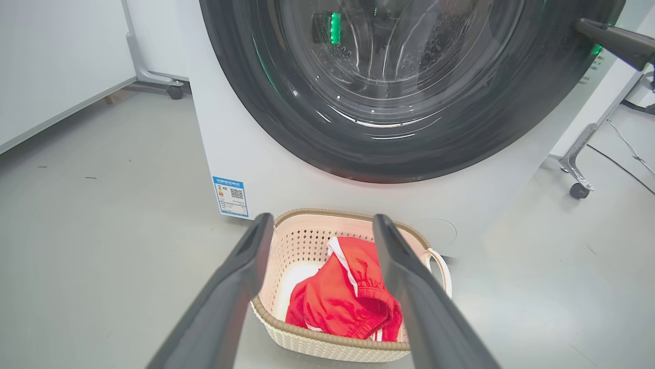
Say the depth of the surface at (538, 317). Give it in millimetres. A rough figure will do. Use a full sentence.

Relative to the camera, the surface at (538, 317) sits at a depth of 528 mm.

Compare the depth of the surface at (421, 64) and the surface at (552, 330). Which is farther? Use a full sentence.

When the surface at (421, 64) and the surface at (552, 330) are compared by camera distance, the farther is the surface at (552, 330).

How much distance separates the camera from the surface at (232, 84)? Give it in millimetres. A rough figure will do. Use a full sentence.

The range from the camera to the surface at (232, 84) is 343 mm.

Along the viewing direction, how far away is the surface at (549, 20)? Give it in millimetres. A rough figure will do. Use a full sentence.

The surface at (549, 20) lies at roughly 241 mm from the camera.

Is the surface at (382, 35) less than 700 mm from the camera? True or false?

true

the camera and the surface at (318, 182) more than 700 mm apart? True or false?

false

